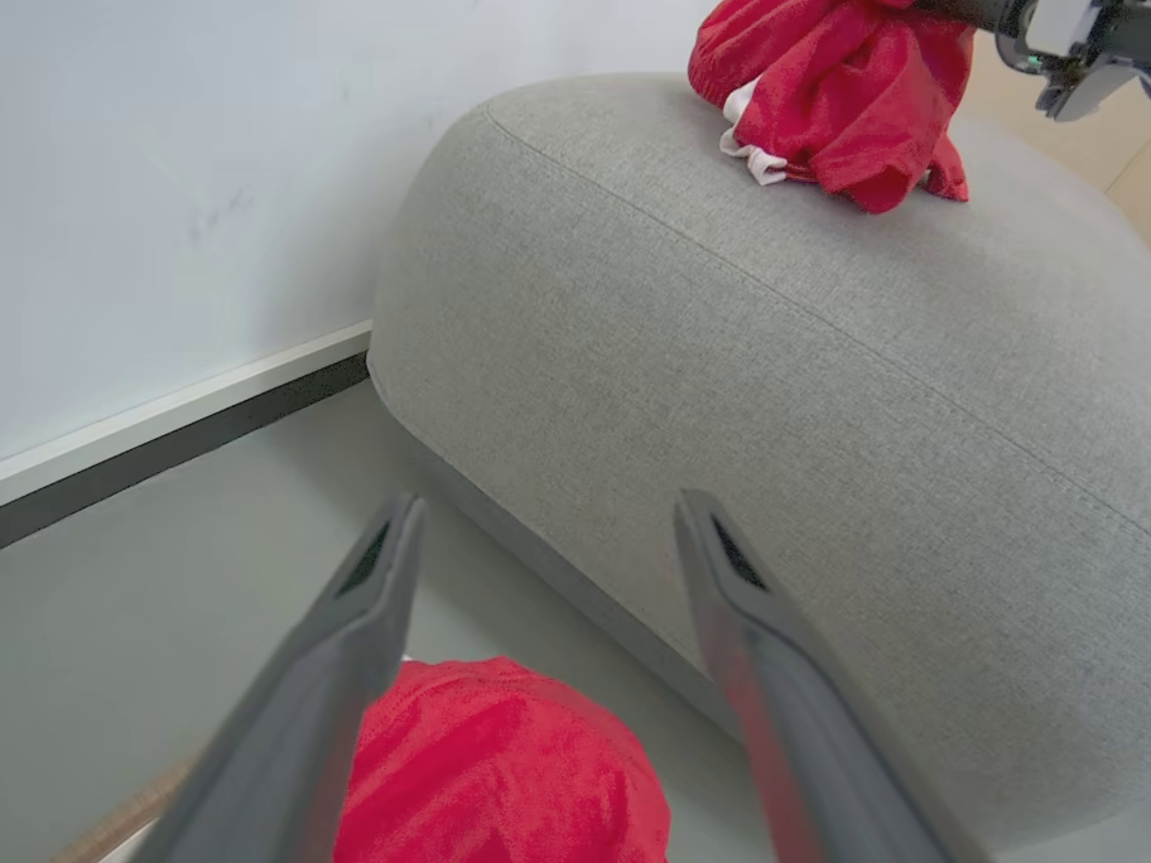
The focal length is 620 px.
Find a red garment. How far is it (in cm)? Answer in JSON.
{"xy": [857, 63], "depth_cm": 32.3}
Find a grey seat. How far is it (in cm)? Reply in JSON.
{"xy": [919, 375], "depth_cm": 29.1}
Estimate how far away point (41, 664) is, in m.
0.388
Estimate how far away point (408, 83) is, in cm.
48.0
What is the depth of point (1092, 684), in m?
0.272
